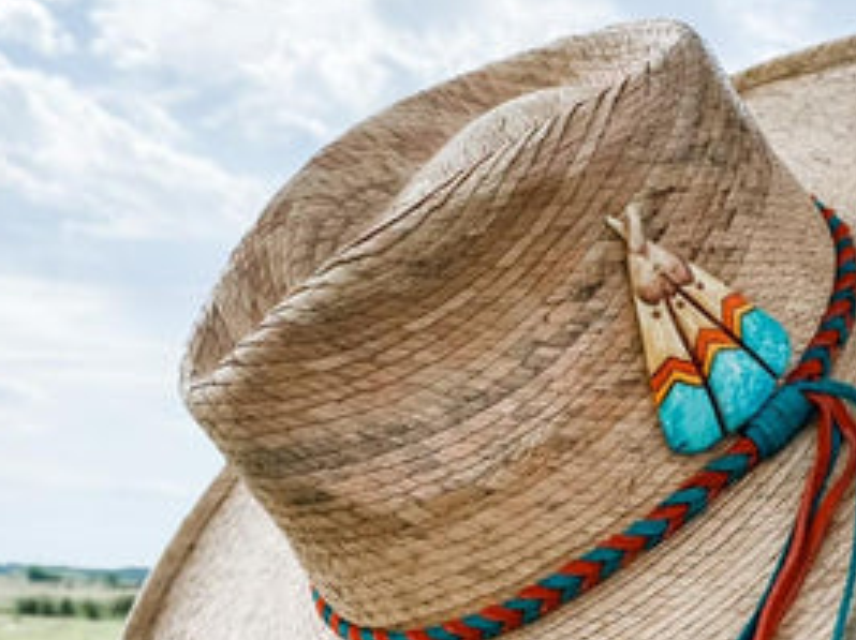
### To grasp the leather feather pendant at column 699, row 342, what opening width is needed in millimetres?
36

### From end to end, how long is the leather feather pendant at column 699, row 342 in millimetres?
68

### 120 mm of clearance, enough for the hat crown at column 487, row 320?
Nope.

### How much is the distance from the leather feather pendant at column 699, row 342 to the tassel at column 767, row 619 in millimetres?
80

